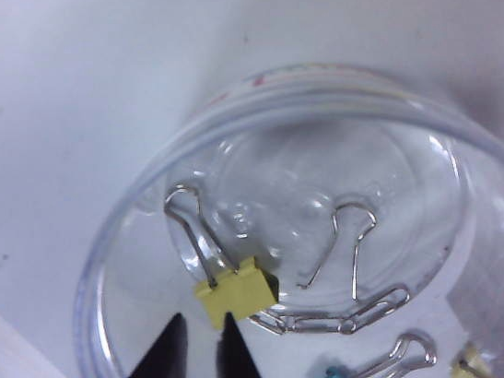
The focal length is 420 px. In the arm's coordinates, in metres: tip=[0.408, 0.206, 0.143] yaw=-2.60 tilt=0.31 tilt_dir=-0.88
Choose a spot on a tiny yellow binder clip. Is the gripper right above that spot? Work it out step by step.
Tiny yellow binder clip: at (243, 289)
Where the gripper would land: (229, 225)
Offset right in the image ≈ 0.006 m
Offset up in the image ≈ -0.017 m
Image right, in the arm's axes = (cos(yaw), sin(yaw)) = (cos(-2.60), sin(-2.60)) = (-0.857, -0.516)
Image up, in the arm's axes = (-sin(yaw), cos(yaw)) = (0.516, -0.857)
Move = offset right × image right + offset up × image up = 0.006 × (-0.857, -0.516) + (-0.017) × (0.516, -0.857) = (-0.014, 0.011) m
New position = tip + move = (0.408, 0.206) + (-0.014, 0.011) = (0.394, 0.217) m
Length of the move = √((-0.014)² + 0.011²) = 0.018 m
Lined up (within 0.02 m)? 0.018 < 0.02, so yes
